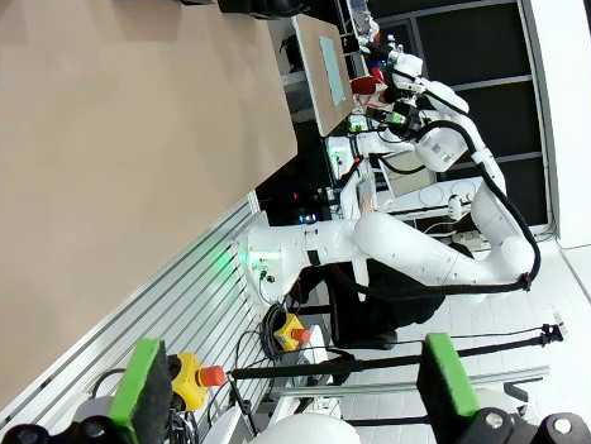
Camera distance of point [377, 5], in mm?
Estimated at 3983 millimetres.
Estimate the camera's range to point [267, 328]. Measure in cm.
Maybe 119.1 centimetres.
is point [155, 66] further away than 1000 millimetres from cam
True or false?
false
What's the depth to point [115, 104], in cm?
It's roughly 54.7 centimetres from the lens.
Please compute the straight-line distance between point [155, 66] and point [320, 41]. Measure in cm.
Best guess: 194.5 centimetres.
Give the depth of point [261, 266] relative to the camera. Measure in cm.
The depth is 114.3 centimetres.
